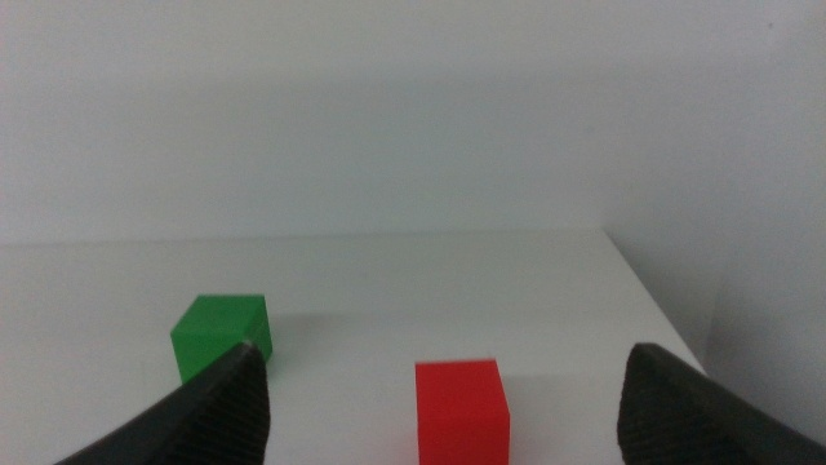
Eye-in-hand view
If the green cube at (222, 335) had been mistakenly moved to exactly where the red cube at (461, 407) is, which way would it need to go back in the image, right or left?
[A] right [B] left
[B]
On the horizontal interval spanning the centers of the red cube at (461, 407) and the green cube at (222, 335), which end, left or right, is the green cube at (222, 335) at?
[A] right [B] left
[B]
